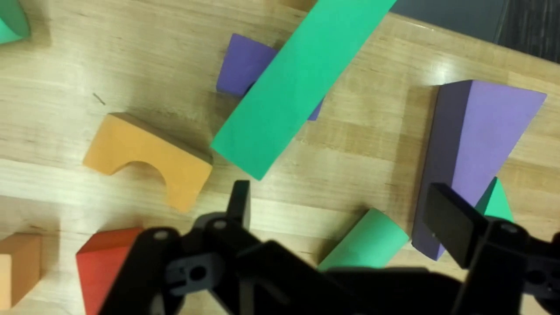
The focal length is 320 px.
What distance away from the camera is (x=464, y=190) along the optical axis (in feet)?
0.856

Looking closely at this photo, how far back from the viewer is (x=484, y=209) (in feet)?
0.880

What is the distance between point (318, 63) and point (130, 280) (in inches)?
5.60

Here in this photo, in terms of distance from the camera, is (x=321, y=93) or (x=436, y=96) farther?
(x=436, y=96)

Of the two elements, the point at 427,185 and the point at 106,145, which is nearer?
the point at 106,145

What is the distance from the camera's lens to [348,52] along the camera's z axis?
18.1 cm

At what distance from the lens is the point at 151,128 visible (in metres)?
0.229

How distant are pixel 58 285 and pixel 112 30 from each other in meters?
0.197

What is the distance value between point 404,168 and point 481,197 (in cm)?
6.4

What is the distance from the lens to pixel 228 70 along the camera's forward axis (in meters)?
0.214

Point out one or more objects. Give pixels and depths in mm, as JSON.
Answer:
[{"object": "red block", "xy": [103, 267], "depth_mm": 215}, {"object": "orange arch block", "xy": [149, 146], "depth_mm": 210}, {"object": "purple block", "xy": [245, 65], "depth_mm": 215}, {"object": "short green cylinder", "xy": [367, 245], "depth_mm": 257}, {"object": "purple wedge", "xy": [486, 136], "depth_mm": 259}, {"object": "wooden table", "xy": [363, 144], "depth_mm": 281}]

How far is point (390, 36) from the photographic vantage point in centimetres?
27.3

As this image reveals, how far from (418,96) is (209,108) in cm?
18.2

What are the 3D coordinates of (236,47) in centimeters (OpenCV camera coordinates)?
(-2.9, -7.3, 21.3)

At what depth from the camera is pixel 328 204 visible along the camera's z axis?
28.3cm

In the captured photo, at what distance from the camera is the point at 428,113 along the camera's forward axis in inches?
11.42

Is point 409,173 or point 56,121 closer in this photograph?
point 56,121

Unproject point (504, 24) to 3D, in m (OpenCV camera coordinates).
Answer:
(0.974, -0.578, 1.399)
